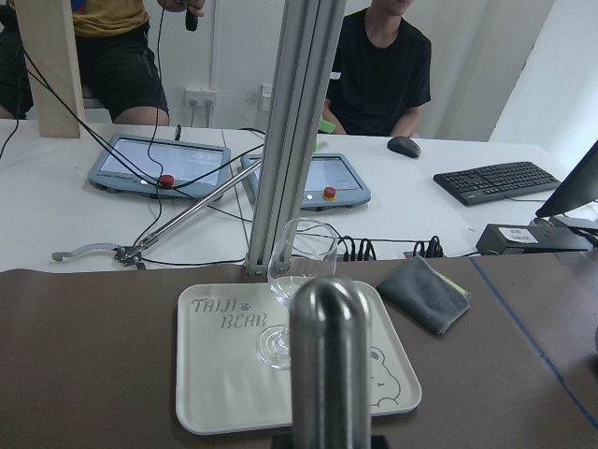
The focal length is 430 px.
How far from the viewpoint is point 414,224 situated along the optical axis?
42.15 inches

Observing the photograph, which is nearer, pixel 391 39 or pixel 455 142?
pixel 391 39

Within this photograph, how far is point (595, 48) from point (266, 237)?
87.36 inches

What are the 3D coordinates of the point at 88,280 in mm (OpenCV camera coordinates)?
(-303, 76, 623)

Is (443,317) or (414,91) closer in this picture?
(443,317)

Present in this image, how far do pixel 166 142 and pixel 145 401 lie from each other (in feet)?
2.55

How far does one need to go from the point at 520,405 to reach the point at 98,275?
0.62 m

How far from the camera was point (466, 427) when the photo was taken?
21.42 inches

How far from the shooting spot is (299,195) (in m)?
0.61

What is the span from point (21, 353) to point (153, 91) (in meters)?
1.02

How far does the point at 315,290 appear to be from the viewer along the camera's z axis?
0.358ft

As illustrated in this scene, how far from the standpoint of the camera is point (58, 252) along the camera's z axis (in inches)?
31.35

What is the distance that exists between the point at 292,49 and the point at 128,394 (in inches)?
17.06

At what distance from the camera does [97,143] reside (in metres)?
1.12

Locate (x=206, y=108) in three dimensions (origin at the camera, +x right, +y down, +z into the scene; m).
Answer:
(-0.535, -0.675, 2.486)

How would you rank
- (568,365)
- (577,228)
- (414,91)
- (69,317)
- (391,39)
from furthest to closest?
(414,91) > (391,39) > (577,228) > (568,365) > (69,317)

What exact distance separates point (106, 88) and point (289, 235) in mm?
1136

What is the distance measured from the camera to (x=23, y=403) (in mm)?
471

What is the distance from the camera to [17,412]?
461mm

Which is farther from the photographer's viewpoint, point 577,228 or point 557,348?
point 577,228

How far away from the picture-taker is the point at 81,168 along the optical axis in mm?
1023

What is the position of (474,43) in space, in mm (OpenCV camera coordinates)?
(914, -960, 2270)

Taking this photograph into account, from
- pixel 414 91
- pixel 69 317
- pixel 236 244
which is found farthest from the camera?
pixel 414 91
